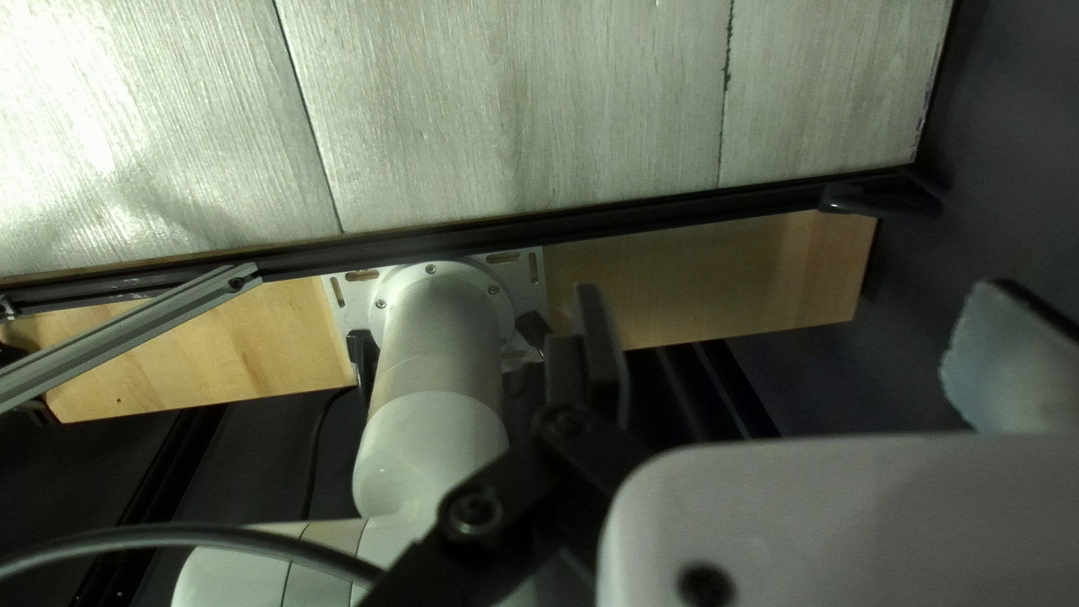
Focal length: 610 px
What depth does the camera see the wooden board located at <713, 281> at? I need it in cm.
About 54.0 cm from the camera.
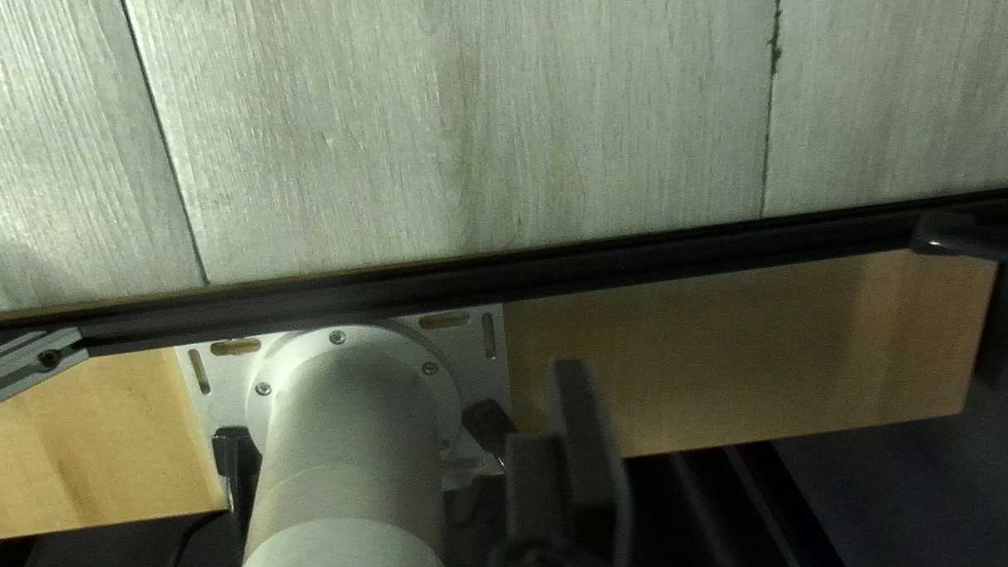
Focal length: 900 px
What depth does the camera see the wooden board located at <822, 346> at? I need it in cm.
About 53.9 cm from the camera.
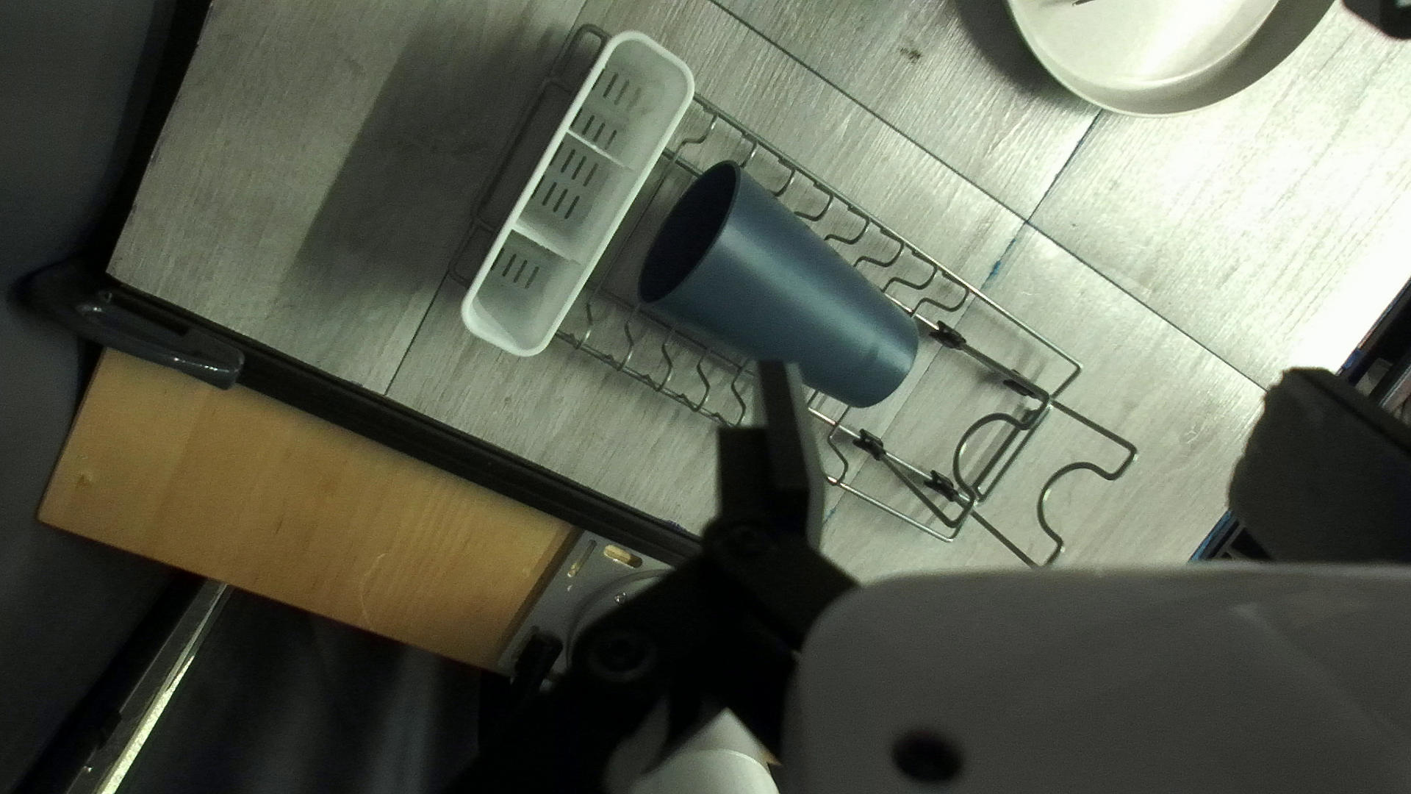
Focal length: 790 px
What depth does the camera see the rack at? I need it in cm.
About 51.1 cm from the camera.
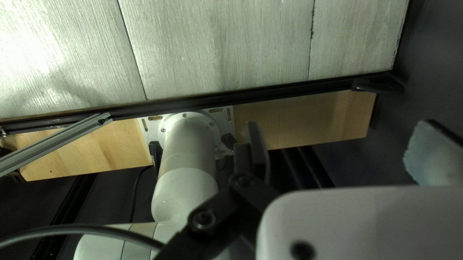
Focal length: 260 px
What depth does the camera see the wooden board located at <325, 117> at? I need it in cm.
About 53.9 cm from the camera.
